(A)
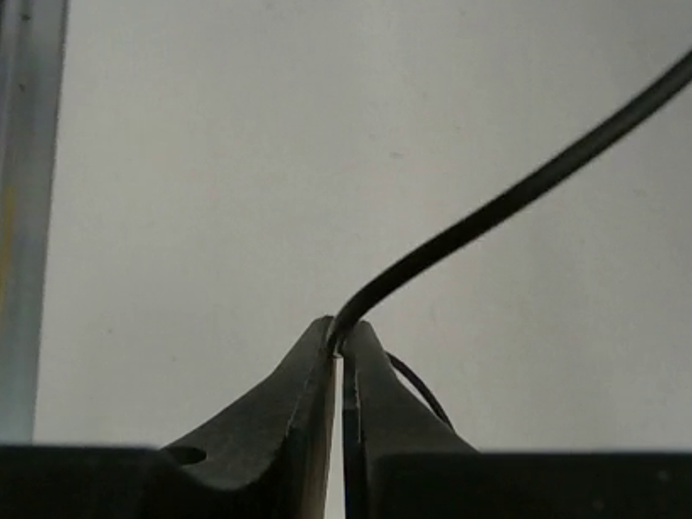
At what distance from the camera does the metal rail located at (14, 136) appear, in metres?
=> 0.409
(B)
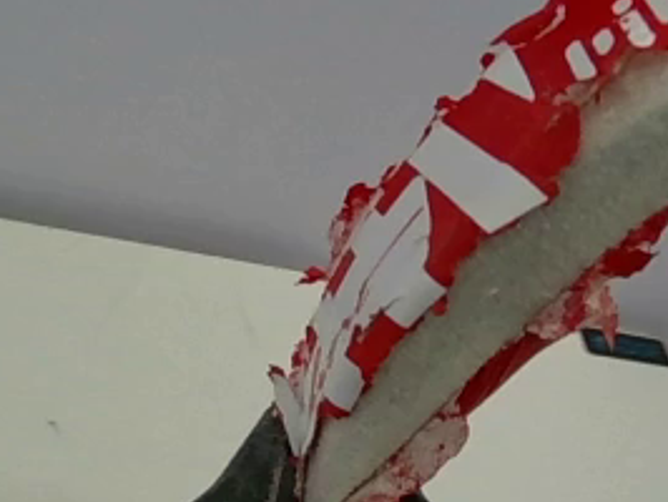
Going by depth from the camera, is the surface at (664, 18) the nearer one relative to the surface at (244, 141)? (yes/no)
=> yes
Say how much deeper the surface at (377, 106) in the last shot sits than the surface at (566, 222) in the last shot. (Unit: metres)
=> 0.605
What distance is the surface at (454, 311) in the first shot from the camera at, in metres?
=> 0.362
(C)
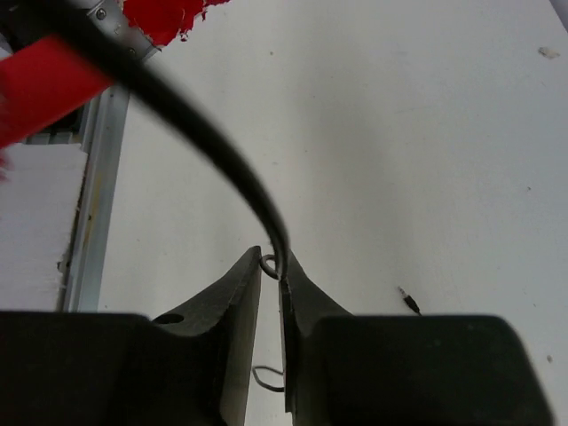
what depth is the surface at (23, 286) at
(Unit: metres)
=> 0.379
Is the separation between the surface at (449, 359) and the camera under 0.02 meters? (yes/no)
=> no
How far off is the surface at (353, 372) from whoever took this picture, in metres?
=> 0.033
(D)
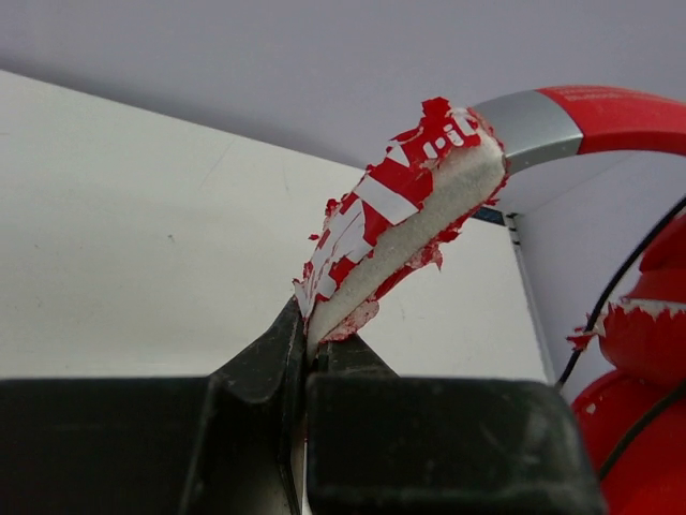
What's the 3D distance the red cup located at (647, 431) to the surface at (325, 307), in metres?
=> 0.123
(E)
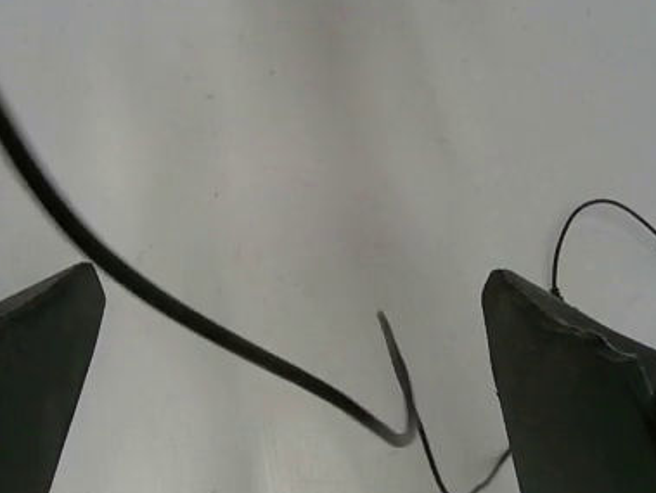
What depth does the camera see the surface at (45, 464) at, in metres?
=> 0.125
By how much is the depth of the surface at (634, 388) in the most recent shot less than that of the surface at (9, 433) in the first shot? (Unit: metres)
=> 0.247
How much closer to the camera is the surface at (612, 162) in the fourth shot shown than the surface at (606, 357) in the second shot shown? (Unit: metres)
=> 0.207
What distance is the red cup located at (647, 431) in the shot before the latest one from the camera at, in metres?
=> 0.139
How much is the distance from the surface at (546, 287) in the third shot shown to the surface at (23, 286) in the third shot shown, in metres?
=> 0.586
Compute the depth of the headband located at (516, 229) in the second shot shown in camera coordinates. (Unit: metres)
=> 0.086
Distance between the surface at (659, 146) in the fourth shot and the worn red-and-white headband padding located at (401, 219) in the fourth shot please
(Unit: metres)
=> 0.055
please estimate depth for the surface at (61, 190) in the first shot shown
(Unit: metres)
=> 0.388
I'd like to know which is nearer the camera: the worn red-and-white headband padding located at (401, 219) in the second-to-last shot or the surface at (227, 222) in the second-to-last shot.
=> worn red-and-white headband padding located at (401, 219) in the second-to-last shot
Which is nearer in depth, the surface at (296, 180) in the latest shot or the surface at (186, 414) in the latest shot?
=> surface at (186, 414) in the latest shot
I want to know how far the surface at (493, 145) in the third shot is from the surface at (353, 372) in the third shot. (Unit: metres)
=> 0.530
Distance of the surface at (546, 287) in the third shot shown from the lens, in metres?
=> 0.391
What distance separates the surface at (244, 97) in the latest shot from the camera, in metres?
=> 0.421
